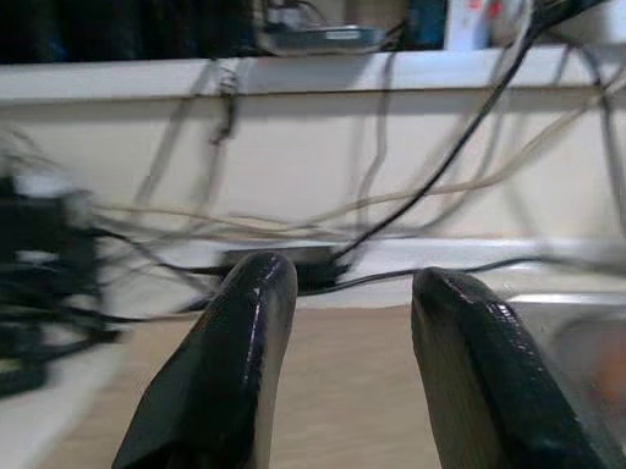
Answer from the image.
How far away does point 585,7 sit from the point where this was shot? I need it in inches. Estimated at 17.5 in.
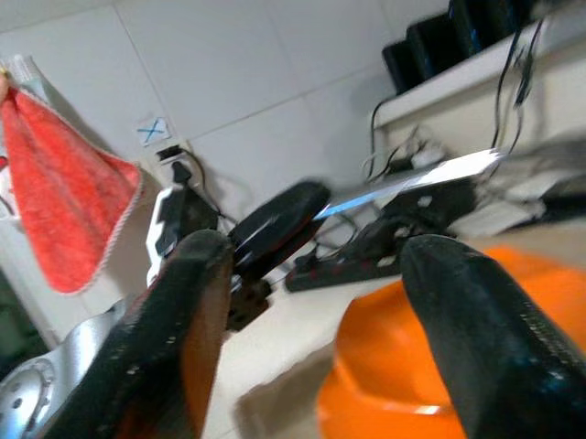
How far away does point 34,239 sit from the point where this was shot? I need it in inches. Estimated at 26.2 in.
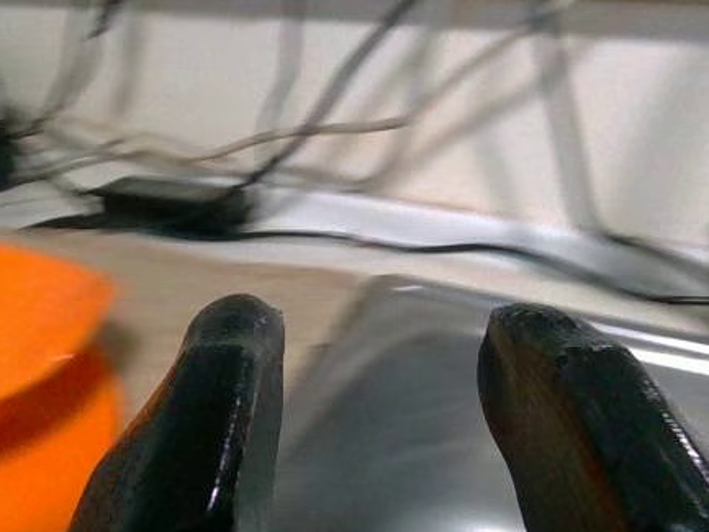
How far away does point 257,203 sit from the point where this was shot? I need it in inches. Estimated at 21.9 in.
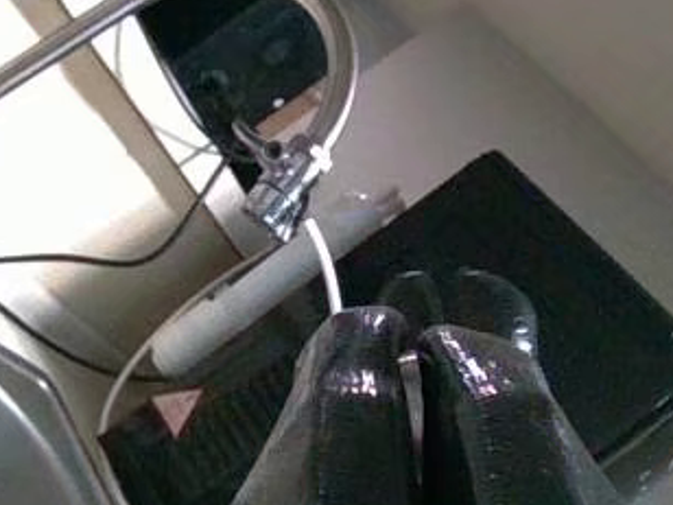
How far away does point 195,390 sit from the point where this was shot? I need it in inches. Estimated at 29.8 in.
